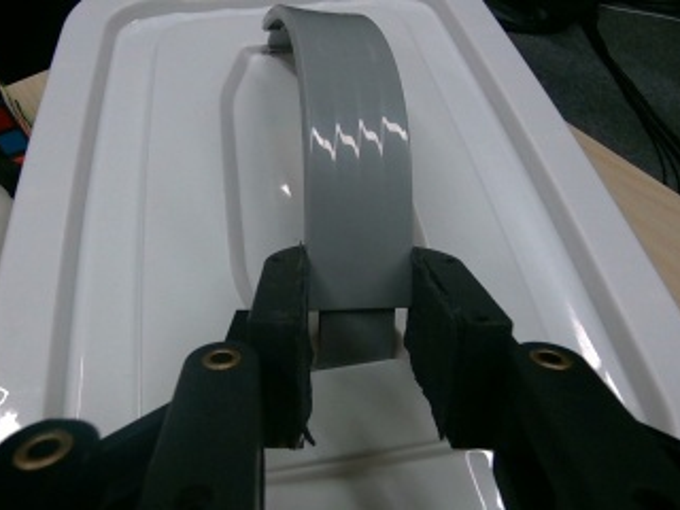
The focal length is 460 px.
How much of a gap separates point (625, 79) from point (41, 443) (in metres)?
1.703

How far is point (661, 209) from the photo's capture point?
1.031ft

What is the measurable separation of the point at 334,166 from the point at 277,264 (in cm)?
2.7

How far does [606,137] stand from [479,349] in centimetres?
142.1

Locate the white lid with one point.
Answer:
[134, 264]

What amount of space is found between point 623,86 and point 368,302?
160.8 centimetres

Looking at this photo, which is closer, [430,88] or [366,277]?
[366,277]

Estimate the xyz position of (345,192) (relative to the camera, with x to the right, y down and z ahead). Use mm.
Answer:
(1, -14, 104)

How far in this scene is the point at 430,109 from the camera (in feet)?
0.743

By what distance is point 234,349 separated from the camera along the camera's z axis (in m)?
0.071

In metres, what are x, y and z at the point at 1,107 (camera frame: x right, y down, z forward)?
(-0.198, -0.086, 0.259)

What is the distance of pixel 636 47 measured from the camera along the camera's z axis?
1.490m

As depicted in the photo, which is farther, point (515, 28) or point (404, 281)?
point (515, 28)

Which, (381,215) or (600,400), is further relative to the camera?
(381,215)

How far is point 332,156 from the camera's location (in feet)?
0.344

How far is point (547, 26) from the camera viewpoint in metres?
1.504

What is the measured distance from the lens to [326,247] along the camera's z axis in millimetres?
103

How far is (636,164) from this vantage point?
122.3cm

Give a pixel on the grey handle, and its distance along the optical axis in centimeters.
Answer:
(353, 179), 10.5 centimeters
